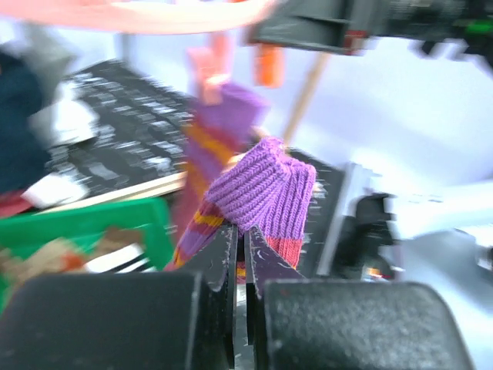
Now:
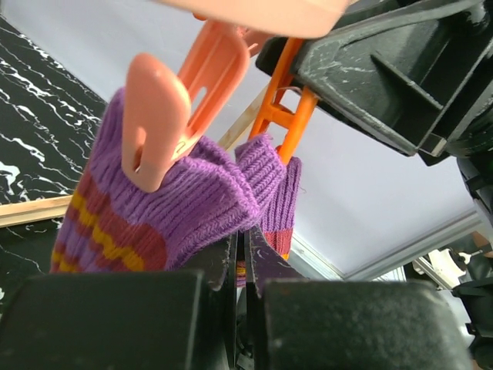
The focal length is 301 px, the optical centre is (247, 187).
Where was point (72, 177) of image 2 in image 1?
hidden
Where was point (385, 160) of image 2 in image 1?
[459, 80]
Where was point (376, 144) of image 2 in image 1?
[444, 67]
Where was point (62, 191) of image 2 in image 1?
hidden
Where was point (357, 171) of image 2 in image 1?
[432, 100]
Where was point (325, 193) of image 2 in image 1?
[406, 130]
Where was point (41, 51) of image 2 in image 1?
[159, 83]
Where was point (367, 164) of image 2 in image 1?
[441, 90]
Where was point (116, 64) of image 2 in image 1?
hidden
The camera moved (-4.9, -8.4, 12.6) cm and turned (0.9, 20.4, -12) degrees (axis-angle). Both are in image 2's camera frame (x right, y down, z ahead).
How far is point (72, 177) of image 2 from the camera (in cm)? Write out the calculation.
Same point in image 1: hidden, so can't triangulate
Estimated depth ≈ 46.5 cm
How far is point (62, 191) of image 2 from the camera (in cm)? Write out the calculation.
Same point in image 1: hidden, so can't triangulate
Estimated depth ≈ 44.1 cm
